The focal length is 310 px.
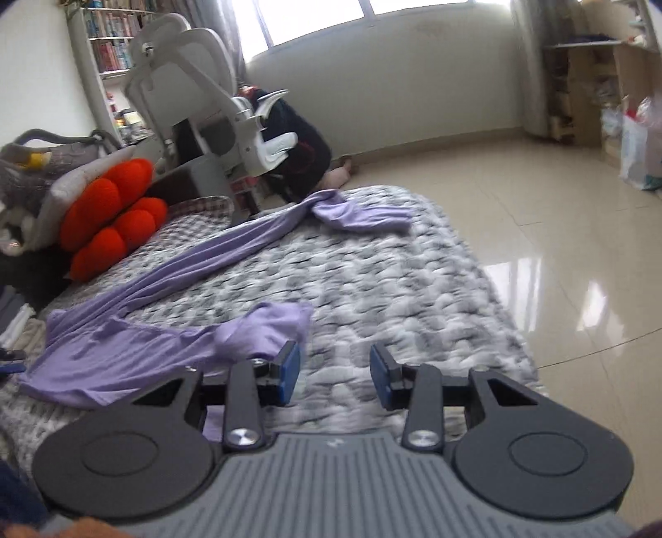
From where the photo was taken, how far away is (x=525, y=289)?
0.710m

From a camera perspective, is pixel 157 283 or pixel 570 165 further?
pixel 570 165

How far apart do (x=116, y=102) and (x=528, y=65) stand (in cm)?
255.1

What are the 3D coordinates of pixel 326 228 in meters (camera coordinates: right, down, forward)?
(-0.008, -0.052, 0.351)

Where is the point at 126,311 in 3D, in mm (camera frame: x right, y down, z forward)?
(-276, 49, 342)

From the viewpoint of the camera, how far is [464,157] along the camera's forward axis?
5.629ft

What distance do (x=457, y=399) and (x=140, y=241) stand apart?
839 mm

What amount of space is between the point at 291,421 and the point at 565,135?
2291 mm

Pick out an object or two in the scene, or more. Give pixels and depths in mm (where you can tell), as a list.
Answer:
- lilac long-sleeved garment (136, 355): 247 mm
- grey quilted bed (372, 290): 229 mm
- bookshelf (111, 46)
- white office chair (199, 99): 882 mm

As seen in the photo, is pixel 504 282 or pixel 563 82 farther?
pixel 563 82

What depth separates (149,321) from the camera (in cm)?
30.6

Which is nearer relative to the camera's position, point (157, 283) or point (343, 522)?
point (343, 522)

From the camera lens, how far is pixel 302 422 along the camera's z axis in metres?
0.147

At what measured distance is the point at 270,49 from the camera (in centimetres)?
177.6

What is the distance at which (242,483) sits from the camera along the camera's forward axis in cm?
4.2

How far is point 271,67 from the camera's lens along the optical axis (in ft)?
6.091

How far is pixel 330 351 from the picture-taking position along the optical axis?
0.613 feet

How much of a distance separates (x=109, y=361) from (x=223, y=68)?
99.2cm
